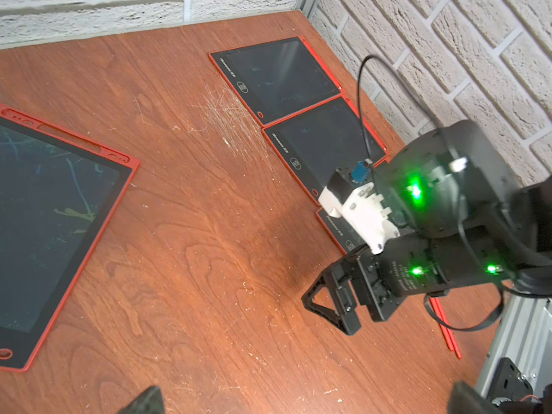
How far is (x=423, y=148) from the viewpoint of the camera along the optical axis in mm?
204

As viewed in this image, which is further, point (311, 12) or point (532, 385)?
point (311, 12)

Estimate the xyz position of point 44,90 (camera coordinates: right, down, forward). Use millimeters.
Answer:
(-261, -123, 375)

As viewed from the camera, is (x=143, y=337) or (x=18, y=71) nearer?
(x=143, y=337)

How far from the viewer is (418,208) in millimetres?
212

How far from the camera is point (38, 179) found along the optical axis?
12.93 inches

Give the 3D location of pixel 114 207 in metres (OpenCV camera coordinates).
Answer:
(-0.173, 0.002, 0.339)

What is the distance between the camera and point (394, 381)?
0.353 metres

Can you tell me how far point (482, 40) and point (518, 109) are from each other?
0.120m

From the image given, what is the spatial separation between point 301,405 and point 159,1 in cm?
55.2

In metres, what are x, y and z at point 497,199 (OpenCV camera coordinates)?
(0.152, -0.005, 0.182)

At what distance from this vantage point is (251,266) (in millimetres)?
360

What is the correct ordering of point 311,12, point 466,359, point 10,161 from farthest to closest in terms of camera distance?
point 311,12 → point 466,359 → point 10,161

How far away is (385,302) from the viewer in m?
0.267

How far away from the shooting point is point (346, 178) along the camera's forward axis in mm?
304

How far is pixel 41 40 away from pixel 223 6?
27.1cm

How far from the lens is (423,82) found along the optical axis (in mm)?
533

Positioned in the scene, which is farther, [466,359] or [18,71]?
[466,359]

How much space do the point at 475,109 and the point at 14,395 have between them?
0.684 metres

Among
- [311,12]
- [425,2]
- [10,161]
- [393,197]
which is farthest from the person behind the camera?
[311,12]

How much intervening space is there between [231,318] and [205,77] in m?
0.335

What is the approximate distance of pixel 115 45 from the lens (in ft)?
1.433

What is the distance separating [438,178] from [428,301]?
0.998 ft
